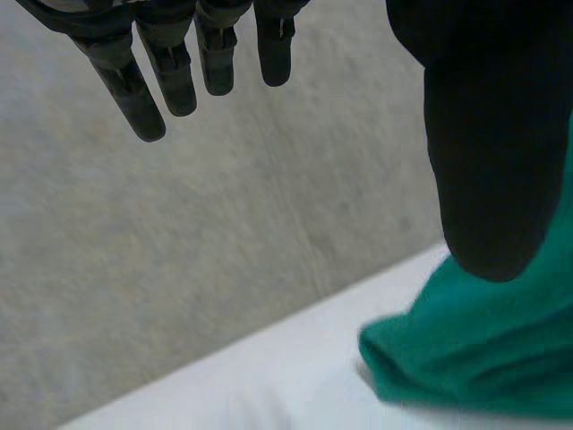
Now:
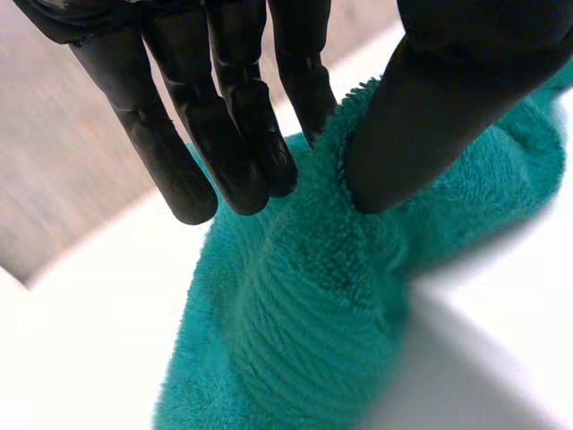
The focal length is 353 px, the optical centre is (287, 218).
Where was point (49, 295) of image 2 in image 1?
out of view
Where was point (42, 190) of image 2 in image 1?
[57, 352]
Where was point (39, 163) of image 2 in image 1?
[66, 323]
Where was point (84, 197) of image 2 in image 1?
[97, 366]
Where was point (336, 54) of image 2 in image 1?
[387, 259]
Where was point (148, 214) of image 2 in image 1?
[160, 412]
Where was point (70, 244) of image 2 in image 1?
[60, 418]
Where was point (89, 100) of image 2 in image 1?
[138, 269]
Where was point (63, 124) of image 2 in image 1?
[104, 288]
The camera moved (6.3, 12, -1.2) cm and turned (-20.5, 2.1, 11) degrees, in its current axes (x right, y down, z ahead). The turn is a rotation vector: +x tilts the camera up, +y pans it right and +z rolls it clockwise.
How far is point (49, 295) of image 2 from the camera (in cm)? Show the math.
Same point in image 1: out of view, so can't triangulate
Depth: about 47.1 cm
